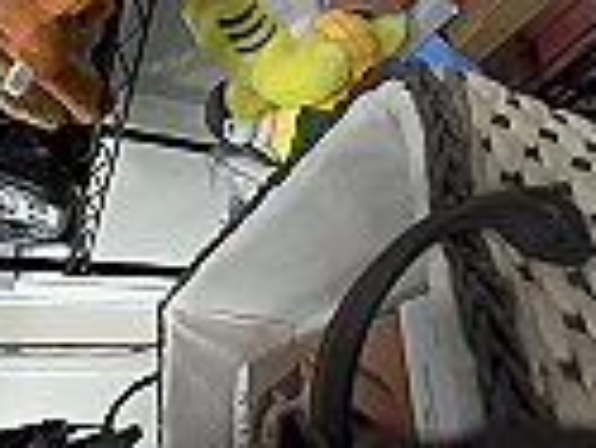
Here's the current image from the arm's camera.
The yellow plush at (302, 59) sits 17.6 inches from the camera.
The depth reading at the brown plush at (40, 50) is 12.0 inches.
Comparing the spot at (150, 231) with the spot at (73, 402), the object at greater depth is the spot at (73, 402).
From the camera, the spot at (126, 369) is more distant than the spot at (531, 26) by 83.4 inches.
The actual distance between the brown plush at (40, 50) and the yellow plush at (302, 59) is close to 10.0 inches.
